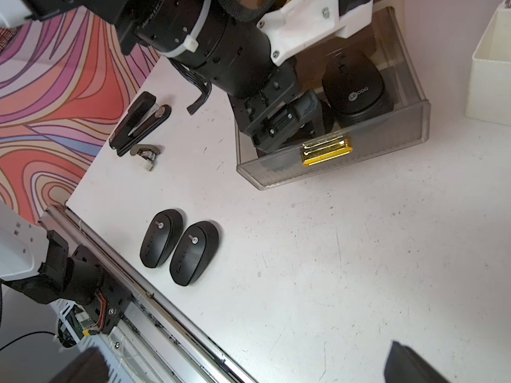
Query: If the gripper must avoid moving toward the mouse at (x=199, y=241), should it shift left or right in the camera image?
Result: right
Query: If a tool sweeps the gold handle at (x=328, y=149) leftward in the camera image, does the gold handle at (x=328, y=149) get closer to the mouse at (x=199, y=241)?
Result: yes
